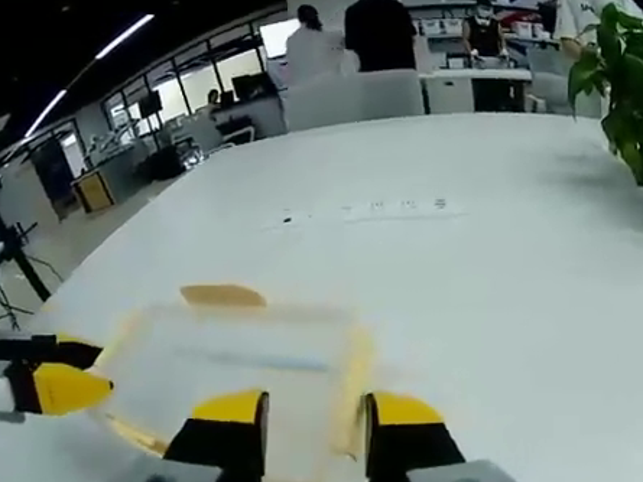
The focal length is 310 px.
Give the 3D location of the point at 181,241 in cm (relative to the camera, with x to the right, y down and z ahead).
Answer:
(-23.0, 0.1, 46.2)

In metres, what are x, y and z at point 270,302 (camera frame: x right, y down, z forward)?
(-0.050, 0.060, 0.291)

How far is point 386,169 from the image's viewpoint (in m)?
0.520

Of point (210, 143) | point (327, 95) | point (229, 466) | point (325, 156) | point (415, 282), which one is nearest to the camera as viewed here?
point (229, 466)

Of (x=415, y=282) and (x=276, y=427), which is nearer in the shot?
(x=276, y=427)

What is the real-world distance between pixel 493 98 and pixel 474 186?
2.714 metres

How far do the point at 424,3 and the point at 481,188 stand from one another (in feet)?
14.305

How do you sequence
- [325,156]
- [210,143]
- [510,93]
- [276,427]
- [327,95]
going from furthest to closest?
[510,93], [210,143], [327,95], [325,156], [276,427]

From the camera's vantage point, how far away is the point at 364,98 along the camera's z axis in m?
0.872

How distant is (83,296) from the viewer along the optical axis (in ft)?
1.290

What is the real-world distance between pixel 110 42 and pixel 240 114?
2.310 m

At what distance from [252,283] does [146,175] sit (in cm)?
467.0

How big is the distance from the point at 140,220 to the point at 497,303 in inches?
28.49

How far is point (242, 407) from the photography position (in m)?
0.090

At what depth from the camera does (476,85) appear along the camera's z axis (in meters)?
2.130

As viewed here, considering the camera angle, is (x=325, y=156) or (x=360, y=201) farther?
(x=325, y=156)

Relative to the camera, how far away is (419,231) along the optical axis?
0.336 meters

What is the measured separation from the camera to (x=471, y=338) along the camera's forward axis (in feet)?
0.664

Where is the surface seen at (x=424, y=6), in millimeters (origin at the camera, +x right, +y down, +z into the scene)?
(1447, -3261, 3093)

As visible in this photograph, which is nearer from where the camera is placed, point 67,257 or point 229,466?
point 229,466

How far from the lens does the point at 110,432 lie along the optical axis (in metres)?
0.179

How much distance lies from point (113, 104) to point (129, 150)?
1615mm

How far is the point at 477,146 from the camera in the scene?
540 mm
